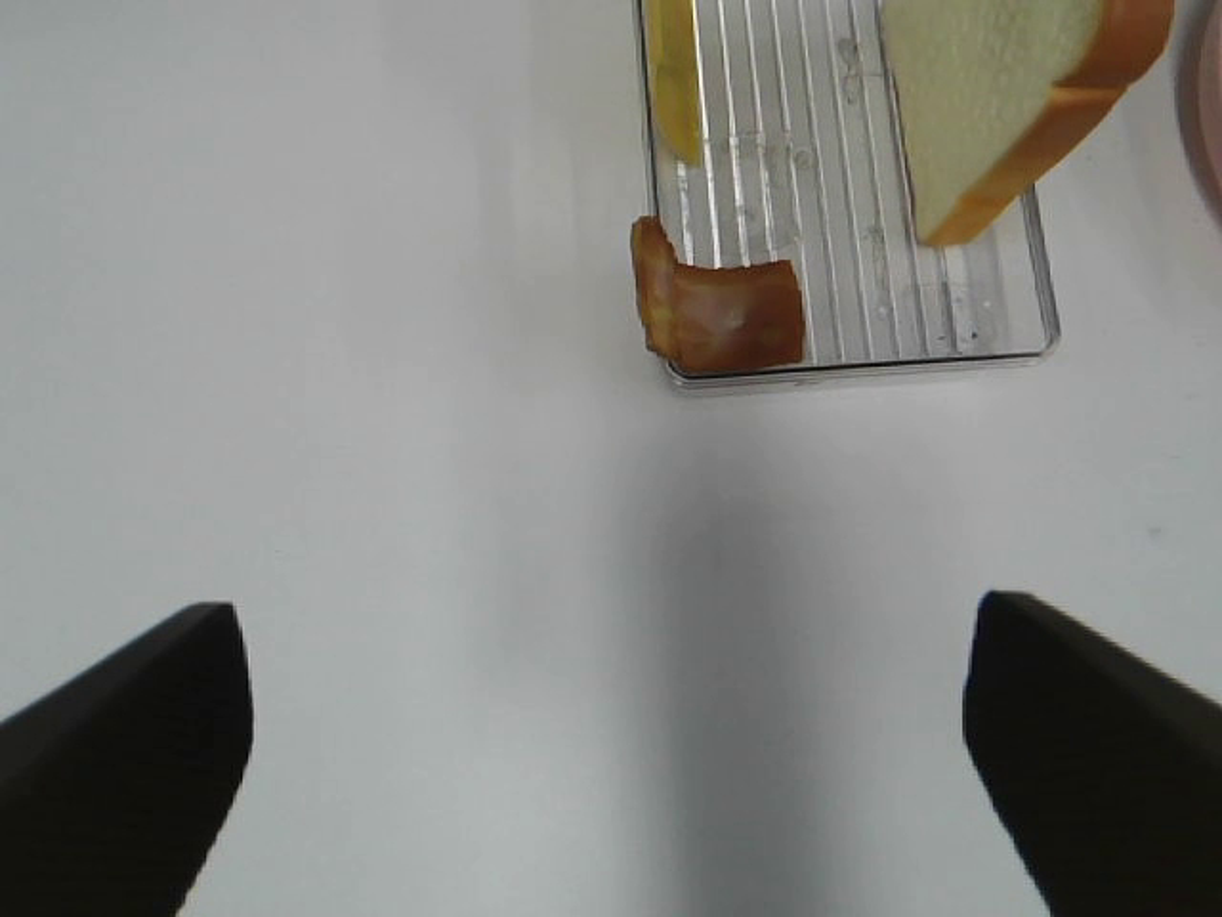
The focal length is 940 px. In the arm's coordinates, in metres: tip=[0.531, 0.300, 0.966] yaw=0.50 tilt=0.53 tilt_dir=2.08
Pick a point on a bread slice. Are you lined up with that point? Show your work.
Bread slice: pixel (1003, 81)
Where the gripper would land: (597, 609)
Gap right in the image: about 0.127 m
Gap up in the image: about 0.169 m
Image right, in the arm's axes = (cos(yaw), sin(yaw)) = (cos(0.50), sin(0.50)) = (0.878, 0.479)
Image up, in the arm's axes = (-sin(yaw), cos(yaw)) = (-0.479, 0.878)
Move = gap right * image right + gap up * image up = 0.127 * (0.878, 0.479) + 0.169 * (-0.479, 0.878) = (0.031, 0.209) m
Goal = tip + move = (0.531, 0.300) + (0.031, 0.209) = (0.562, 0.509) m
Length of the move = sqrt(0.031^2 + 0.209^2) = 0.211 m
Lined up (within 0.02 m)? 0.211 >= 0.02, so no
